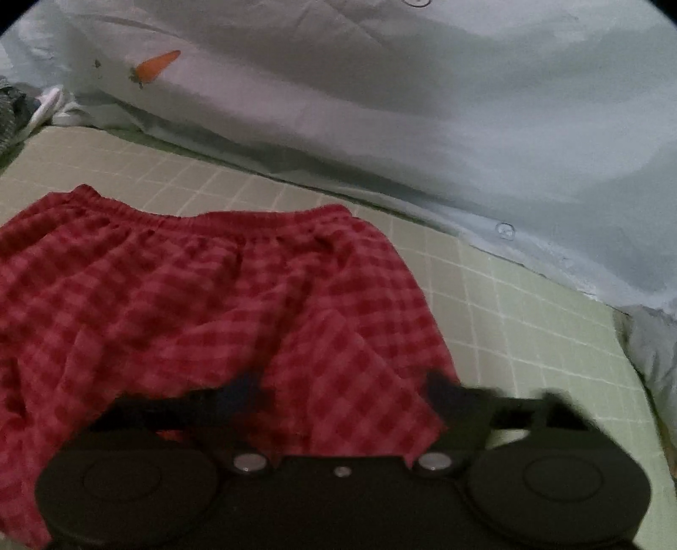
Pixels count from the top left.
What's the distance to the point at x=460, y=78 from the camera position (centimetres)? No need to be exact. Answer: 22
How far is the point at x=410, y=171 from the point at x=460, y=78 (centimetres)? No need to be exact. Answer: 11
Which is the far one, the point at x=573, y=356 or the point at x=405, y=65? Answer: point at x=573, y=356
Tell me how far into the scene the point at x=351, y=207 sits, measured from the camera. Report lengths in centimetres. No need to be exact. Answer: 31
Estimate how far the point at x=351, y=207 lies from the point at x=573, y=356 in the physical scene. Report lengths in centimetres. No need to be exact. Answer: 28
dist the point at x=405, y=65 to the point at x=97, y=173 (centimetres)? No need to be exact. Answer: 34
How far from the camera would you say the point at x=119, y=135 is (centimetres)? No need to be exact. Answer: 32
Tell me how far into the scene the point at x=97, y=173 sits, measured from the camera. Report lengths in centimetres. No need to be exact. Answer: 25
